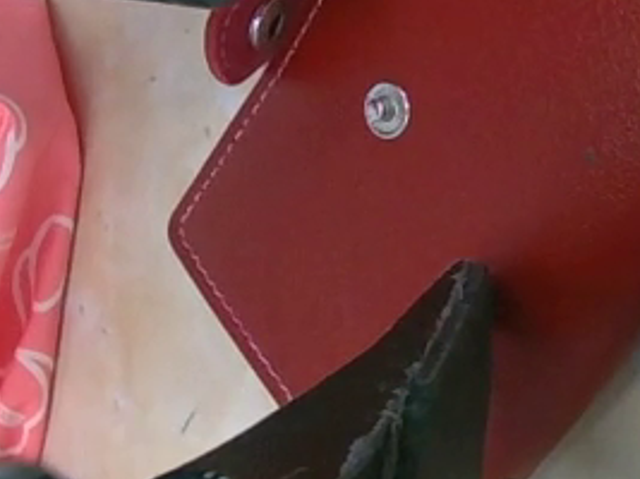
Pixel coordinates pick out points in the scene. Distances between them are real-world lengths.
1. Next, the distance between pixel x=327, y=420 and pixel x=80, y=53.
22.6 centimeters
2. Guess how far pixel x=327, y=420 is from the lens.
9.5 centimeters
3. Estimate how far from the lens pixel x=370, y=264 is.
16.4 centimeters
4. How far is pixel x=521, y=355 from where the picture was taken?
15.3 centimeters
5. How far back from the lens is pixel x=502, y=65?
14.4 centimeters
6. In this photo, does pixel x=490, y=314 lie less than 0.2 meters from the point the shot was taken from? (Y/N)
Y
